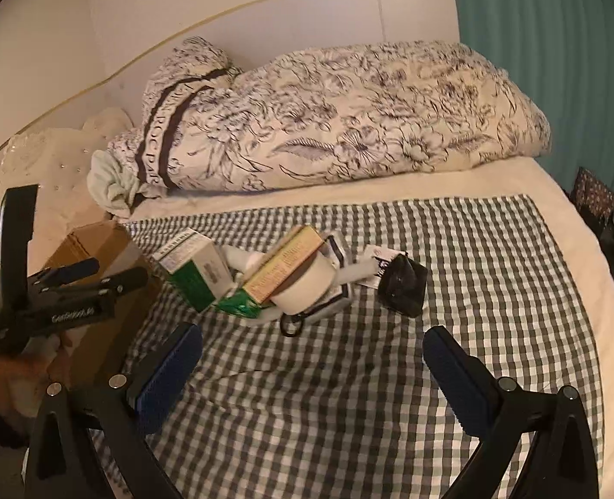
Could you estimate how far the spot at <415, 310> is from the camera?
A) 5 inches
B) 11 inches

B

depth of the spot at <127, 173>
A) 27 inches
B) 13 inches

A

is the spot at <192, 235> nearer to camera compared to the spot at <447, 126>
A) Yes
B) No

A

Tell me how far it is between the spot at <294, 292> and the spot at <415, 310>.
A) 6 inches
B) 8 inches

A

